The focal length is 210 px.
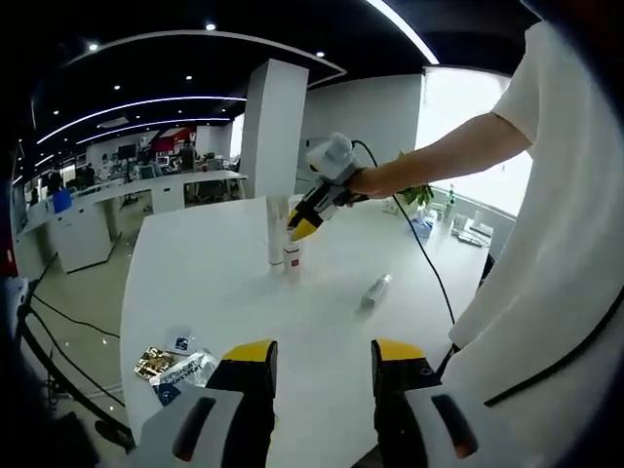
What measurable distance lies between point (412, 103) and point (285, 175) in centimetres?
210.0

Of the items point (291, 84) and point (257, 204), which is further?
point (291, 84)

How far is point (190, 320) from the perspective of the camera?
30.1 cm

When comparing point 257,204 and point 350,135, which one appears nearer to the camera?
point 257,204

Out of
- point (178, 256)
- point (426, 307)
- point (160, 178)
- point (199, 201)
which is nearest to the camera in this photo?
point (426, 307)

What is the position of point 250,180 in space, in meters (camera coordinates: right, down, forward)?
(-1.007, -0.931, 2.704)

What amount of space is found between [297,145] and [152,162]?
2.96 metres

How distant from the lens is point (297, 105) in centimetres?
244.8

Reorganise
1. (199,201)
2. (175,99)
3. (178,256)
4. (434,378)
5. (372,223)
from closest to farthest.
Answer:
(434,378) → (178,256) → (372,223) → (199,201) → (175,99)

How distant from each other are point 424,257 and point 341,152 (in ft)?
1.66

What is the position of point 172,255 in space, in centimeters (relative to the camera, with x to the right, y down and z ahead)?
(-42.8, 2.7, 48.0)

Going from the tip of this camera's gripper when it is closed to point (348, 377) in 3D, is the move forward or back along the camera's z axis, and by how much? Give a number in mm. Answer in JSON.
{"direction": "forward", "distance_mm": 126}

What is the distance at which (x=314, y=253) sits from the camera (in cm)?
59.9

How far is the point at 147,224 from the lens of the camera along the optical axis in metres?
0.66

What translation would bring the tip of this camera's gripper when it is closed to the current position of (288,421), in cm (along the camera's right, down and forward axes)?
(-3.7, 16.0, 5.5)

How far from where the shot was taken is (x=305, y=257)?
565mm

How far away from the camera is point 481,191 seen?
5.727 feet

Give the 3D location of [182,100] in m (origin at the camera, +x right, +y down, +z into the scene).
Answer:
(-3.519, -3.704, 3.346)

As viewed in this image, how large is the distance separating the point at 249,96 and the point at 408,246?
3129 millimetres

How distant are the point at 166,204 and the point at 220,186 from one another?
1291 millimetres

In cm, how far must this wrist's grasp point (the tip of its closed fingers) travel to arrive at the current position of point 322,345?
21.0

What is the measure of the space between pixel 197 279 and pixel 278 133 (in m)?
2.66

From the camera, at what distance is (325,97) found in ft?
9.91

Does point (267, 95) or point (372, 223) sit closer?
point (372, 223)

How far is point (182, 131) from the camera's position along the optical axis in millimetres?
4659

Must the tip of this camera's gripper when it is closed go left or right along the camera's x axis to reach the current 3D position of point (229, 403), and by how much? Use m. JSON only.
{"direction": "left", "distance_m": 0.029}

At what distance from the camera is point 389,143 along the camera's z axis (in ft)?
8.09
